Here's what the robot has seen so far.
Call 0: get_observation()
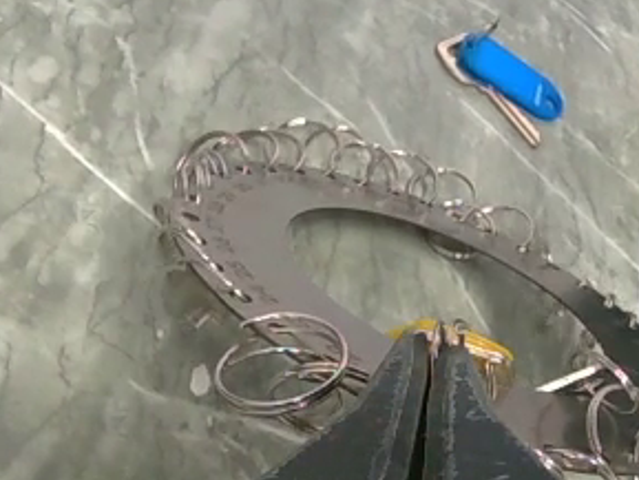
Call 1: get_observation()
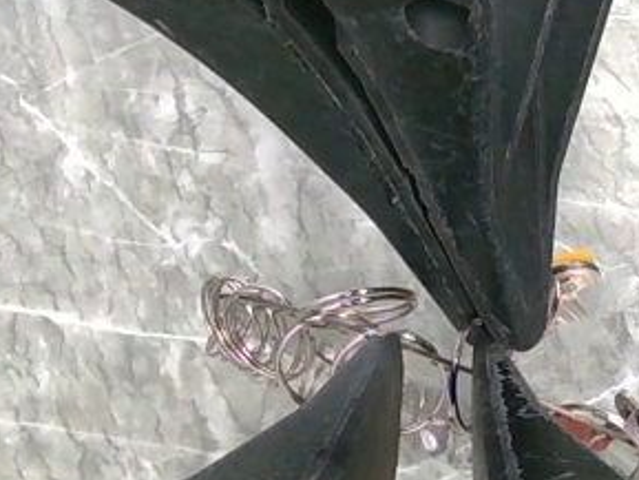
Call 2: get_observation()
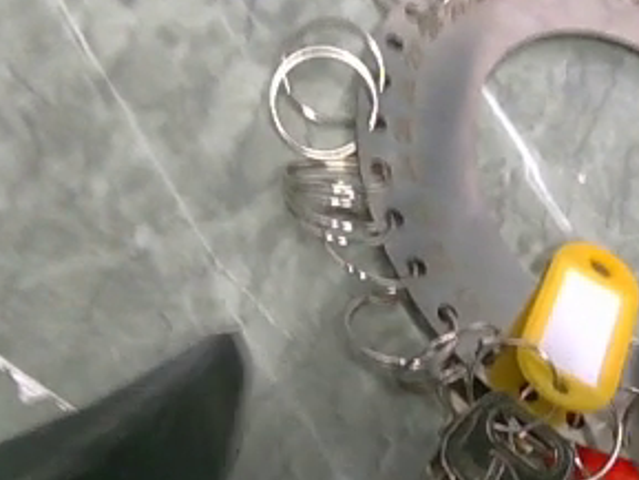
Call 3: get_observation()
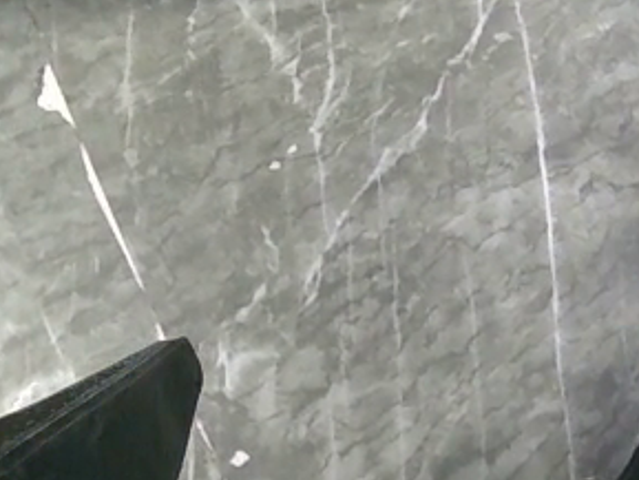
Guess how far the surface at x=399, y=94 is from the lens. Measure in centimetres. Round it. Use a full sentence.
The z-distance from the camera to the surface at x=399, y=94 is 40 cm.
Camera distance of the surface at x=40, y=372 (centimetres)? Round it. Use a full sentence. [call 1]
The range from the camera to the surface at x=40, y=372 is 34 cm.
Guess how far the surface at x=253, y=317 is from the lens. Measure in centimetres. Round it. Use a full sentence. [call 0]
Seen from the camera, the surface at x=253, y=317 lies at a depth of 21 cm.
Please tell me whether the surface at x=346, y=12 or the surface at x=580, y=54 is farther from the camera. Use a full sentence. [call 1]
When the surface at x=346, y=12 and the surface at x=580, y=54 are compared by camera distance, the farther is the surface at x=580, y=54.
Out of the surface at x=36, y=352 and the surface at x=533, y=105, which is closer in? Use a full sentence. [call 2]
Weighing the surface at x=36, y=352 against the surface at x=533, y=105 for camera distance, the nearer is the surface at x=36, y=352.
